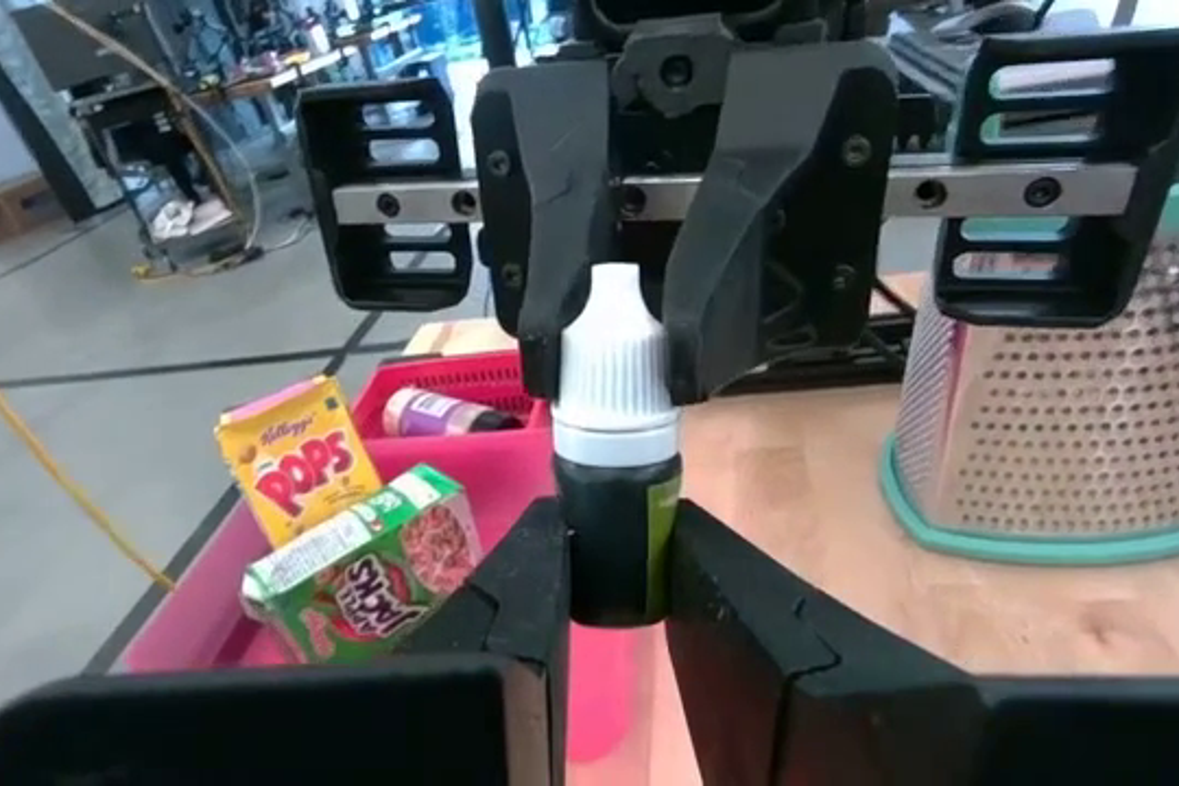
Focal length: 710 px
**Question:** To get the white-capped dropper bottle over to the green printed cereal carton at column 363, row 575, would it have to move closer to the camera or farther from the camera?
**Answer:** Farther.

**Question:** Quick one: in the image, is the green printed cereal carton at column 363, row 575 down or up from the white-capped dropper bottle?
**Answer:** Down.

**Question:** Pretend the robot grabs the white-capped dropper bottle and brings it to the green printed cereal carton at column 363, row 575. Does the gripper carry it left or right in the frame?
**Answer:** Left.

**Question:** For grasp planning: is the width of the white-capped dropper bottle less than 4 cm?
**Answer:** Yes.

